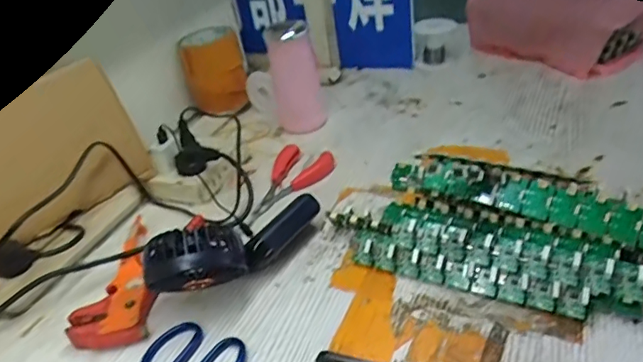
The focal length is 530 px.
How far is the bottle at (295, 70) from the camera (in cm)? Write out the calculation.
Edge pixels: (284, 21), (305, 133)
True size ≈ 15.2 cm
Size in the image = √((305 - 284)² + (133 - 21)²) = 114 px
Distance from the camera = focal length × true size / size in the image = 530 × 15.2 / 114 = 70.7 cm
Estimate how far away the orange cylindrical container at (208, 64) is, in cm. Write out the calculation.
Edge pixels: (204, 28), (225, 112)
True size ≈ 13.1 cm
Size in the image = √((225 - 204)² + (112 - 28)²) = 87 px
Distance from the camera = focal length × true size / size in the image = 530 × 13.1 / 87 = 79.8 cm
